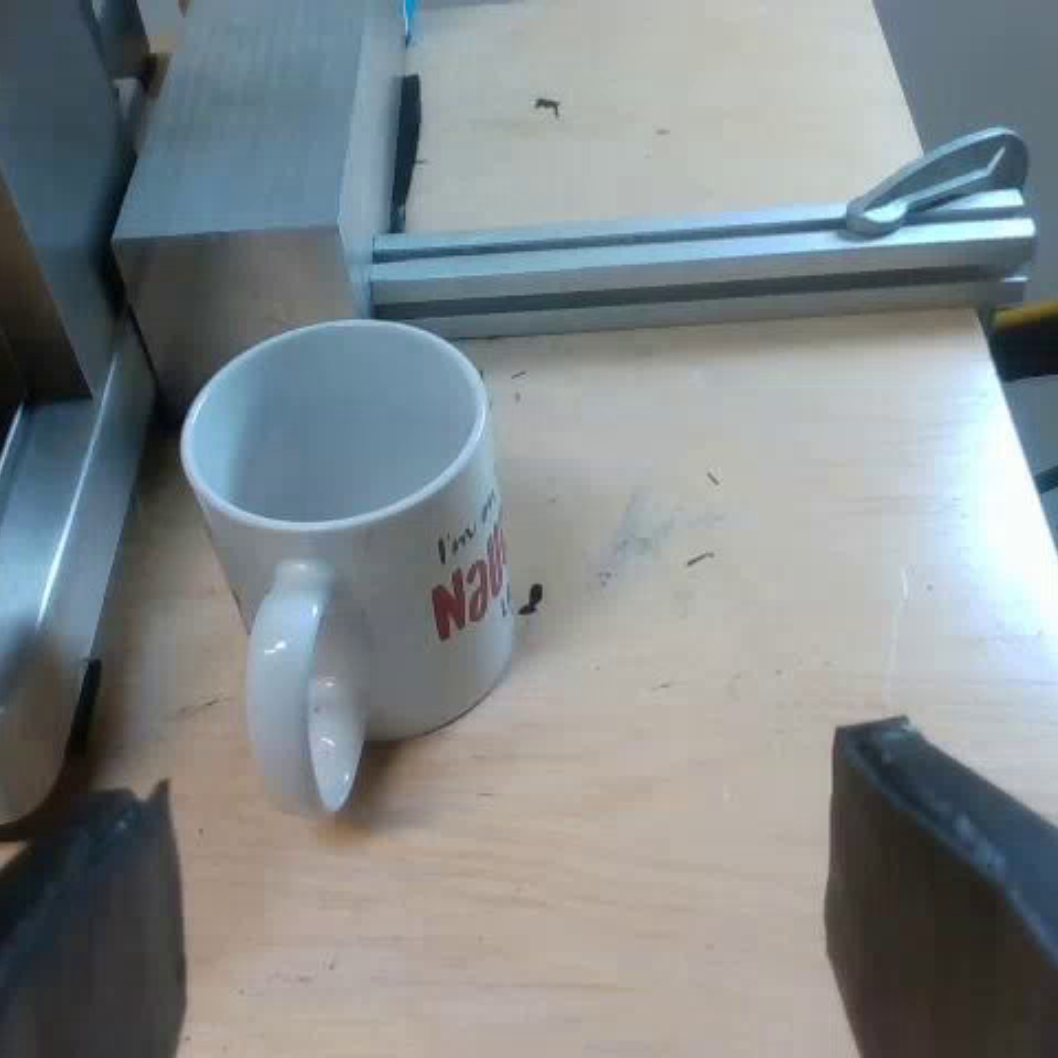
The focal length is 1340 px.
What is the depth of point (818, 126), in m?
0.588
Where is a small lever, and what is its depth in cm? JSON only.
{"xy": [937, 179], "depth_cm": 48.5}
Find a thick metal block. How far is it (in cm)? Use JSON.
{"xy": [234, 157], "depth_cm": 47.1}
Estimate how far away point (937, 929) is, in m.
0.093
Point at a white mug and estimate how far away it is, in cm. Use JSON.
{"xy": [355, 554], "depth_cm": 33.3}
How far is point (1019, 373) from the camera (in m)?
1.591
